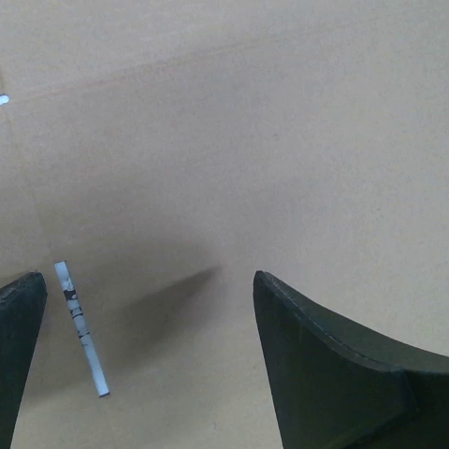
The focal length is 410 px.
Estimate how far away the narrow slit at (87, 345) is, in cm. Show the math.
Actual span ≈ 6.0 cm
Edges: (59, 261), (105, 396)
Span in the image = √((105 - 59)² + (396 - 261)²) = 143 px
Depth = focal length · actual span / span in the image = 410 · 6.0 / 143 = 17.2 cm
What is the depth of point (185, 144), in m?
0.161
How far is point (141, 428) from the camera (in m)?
0.173
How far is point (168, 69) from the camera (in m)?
0.155
